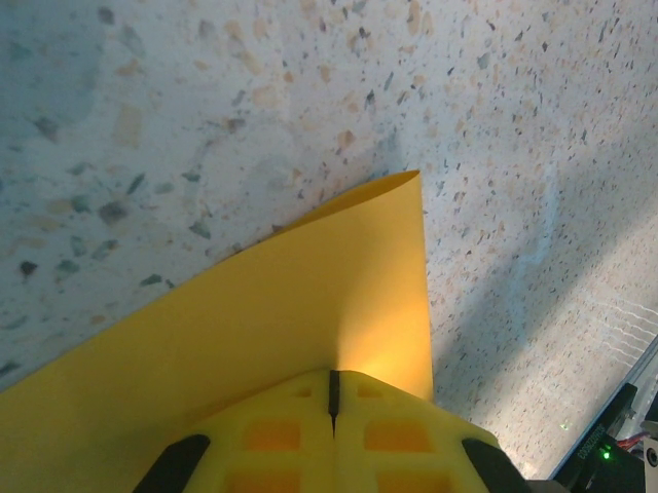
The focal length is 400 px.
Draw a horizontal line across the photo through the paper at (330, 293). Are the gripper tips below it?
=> Yes.
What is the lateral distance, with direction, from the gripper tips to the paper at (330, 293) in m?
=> 0.001 metres to the left, roughly.
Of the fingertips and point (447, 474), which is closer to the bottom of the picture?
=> Point (447, 474) is closer to the bottom edge than the fingertips.
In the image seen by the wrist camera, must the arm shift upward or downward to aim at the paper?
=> Shift up, then it points at the paper.
